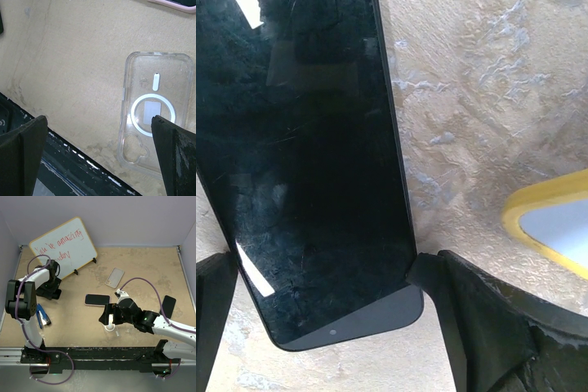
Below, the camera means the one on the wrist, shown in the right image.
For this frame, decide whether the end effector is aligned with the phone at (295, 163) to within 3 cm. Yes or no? No
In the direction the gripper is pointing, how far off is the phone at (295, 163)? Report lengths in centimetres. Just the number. 1.4
